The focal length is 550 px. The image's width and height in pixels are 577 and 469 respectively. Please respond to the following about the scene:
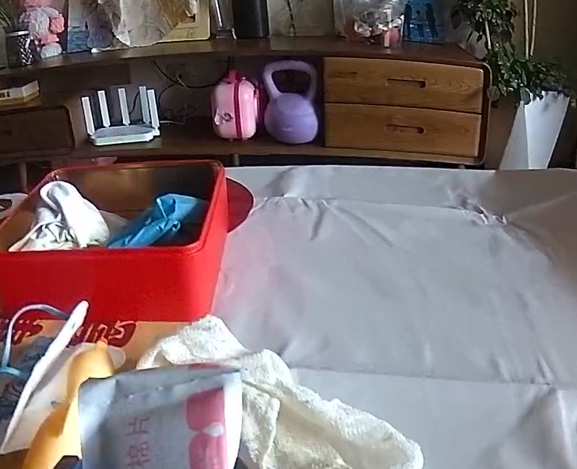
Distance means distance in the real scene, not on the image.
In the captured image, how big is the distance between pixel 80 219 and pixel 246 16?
157.2 centimetres

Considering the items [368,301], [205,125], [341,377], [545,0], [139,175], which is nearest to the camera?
[341,377]

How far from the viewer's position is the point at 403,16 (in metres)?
1.794

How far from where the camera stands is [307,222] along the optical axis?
55.5 cm

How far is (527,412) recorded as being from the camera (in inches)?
12.51

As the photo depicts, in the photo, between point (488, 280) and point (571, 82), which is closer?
point (488, 280)

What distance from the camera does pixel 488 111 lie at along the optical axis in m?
1.645

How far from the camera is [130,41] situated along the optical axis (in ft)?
6.040

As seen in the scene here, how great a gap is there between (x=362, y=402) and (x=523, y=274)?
0.238 meters

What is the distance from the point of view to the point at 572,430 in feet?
0.999

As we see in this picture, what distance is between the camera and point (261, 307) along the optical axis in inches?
16.77

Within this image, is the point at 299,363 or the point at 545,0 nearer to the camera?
the point at 299,363

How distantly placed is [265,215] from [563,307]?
0.992 ft

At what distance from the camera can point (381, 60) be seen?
1.612m

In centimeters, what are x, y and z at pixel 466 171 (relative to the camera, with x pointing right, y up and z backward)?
(22.8, 8.5, -68.0)

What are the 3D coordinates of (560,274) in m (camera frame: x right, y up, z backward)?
(0.260, -0.025, -0.480)

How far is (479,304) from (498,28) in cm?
153.9

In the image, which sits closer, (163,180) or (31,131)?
(163,180)

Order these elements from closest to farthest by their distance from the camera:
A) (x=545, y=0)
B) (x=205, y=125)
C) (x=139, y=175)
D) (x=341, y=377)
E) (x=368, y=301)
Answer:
1. (x=341, y=377)
2. (x=368, y=301)
3. (x=139, y=175)
4. (x=545, y=0)
5. (x=205, y=125)

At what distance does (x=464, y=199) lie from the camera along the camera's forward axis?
615 mm

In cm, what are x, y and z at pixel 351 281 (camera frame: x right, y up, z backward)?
(5.3, -3.7, -46.1)

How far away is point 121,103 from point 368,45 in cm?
88.0

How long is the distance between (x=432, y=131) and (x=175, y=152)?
0.840 metres
